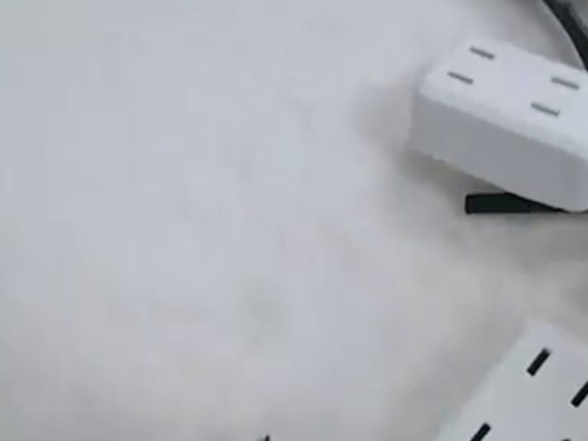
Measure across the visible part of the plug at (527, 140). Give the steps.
True size ≈ 3.2 cm
Opposite edges: (509, 192), (556, 63)
Size in pixels = √((556 - 509)² + (192 - 63)²) = 137 px
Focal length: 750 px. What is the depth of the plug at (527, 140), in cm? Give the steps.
Depth = focal length × true size / size in pixels = 750 × 3.2 / 137 = 17.5 cm
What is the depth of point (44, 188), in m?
0.240
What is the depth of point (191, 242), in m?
0.224
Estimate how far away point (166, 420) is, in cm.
21.5
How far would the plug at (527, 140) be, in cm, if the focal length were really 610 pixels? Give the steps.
Depth = focal length × true size / size in pixels = 610 × 3.2 / 137 = 14.2 cm
